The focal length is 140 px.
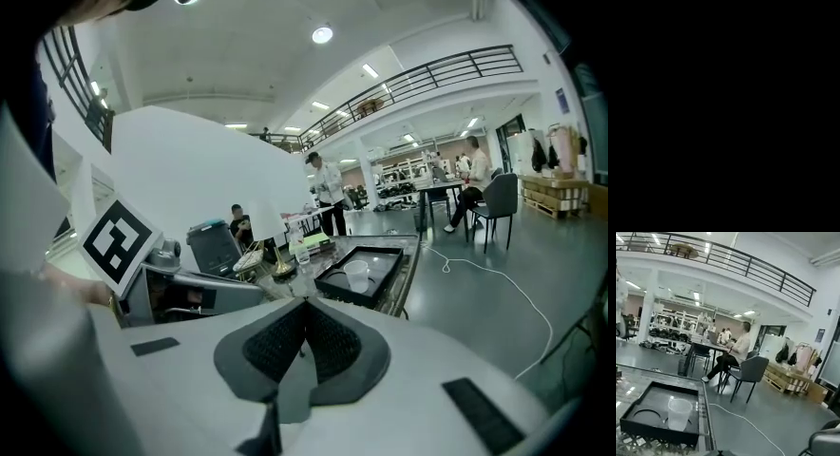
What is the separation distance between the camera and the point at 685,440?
30.5 cm

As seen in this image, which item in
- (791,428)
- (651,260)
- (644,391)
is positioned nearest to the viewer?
(644,391)

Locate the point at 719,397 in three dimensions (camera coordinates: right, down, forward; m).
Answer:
(-0.132, 0.832, 2.083)

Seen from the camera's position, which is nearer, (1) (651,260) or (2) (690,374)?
(2) (690,374)

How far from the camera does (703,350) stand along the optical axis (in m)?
2.862

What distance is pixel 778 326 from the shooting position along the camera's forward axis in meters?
5.825

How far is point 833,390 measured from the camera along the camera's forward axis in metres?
3.424

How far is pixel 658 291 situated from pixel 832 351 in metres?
5.414

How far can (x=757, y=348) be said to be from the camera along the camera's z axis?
6.114m

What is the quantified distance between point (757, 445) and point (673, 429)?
134.8 cm

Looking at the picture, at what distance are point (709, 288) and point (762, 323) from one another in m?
2.499

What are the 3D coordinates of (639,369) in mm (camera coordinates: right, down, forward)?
(-497, 124, 701)

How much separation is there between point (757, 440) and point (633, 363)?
8.180 ft

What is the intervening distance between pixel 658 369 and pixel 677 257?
3279 millimetres

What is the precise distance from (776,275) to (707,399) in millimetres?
4895

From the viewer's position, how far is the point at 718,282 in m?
4.169

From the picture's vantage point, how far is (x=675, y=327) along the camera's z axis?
425.1cm

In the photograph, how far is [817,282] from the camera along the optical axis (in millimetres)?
4775

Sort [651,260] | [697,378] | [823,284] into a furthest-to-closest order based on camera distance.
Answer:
1. [823,284]
2. [651,260]
3. [697,378]

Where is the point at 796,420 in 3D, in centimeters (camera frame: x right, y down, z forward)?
(121.7, 124.9, 205.9)

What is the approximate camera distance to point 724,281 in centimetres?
420.5

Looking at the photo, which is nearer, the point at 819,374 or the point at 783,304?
the point at 819,374

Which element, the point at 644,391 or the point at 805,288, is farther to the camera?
the point at 805,288
